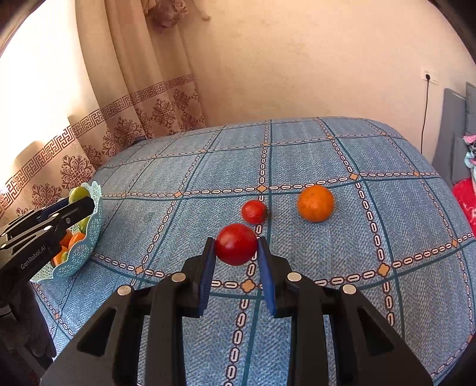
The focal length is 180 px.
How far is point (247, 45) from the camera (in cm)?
73.4
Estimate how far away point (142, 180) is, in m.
0.318
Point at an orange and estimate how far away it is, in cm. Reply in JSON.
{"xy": [315, 203], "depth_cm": 16.4}
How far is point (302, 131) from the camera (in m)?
0.344
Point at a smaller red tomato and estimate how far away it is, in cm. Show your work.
Pixel: (253, 211)
Edges: (245, 203), (263, 222)
Size in the image = √((263 − 245)² + (222 − 203)²) = 26 px
Actual size ≈ 2.8 cm
Distance from the camera = focal length × actual size ÷ size in the image = 180 × 2.8 ÷ 26 = 19.4 cm
